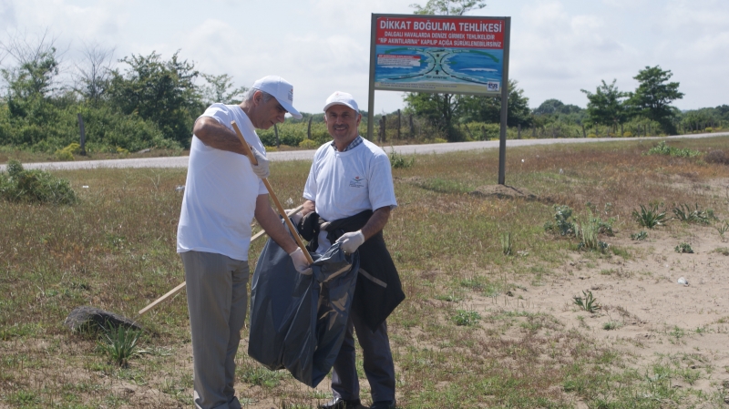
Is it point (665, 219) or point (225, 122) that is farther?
point (665, 219)

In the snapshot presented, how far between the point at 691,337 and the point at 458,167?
40.3ft

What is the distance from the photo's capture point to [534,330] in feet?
19.2

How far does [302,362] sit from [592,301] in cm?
364

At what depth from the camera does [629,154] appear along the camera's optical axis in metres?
23.2

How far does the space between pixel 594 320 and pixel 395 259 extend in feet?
8.10

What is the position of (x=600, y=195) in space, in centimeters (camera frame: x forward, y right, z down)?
(1296, 442, -17)

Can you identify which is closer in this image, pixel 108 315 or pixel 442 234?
pixel 108 315

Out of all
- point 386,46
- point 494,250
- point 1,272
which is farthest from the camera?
point 386,46

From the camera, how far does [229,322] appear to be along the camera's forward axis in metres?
3.89

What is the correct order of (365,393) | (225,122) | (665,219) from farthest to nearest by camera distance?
(665,219)
(365,393)
(225,122)

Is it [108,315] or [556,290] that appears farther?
[556,290]

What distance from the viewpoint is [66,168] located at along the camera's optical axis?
17.4 m

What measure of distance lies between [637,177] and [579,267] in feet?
29.6

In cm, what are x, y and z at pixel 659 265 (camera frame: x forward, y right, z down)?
(822, 350, 73)

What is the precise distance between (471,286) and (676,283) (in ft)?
7.52

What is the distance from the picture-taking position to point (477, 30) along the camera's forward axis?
13.5m

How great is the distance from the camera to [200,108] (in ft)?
126

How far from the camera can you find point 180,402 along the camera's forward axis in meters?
4.17

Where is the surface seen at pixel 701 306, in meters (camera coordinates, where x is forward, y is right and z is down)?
(6.63, 3.23, 0.98)

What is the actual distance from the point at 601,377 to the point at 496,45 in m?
9.82

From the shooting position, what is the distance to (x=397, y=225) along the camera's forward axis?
9.51 metres

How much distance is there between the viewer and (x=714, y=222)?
1078 cm
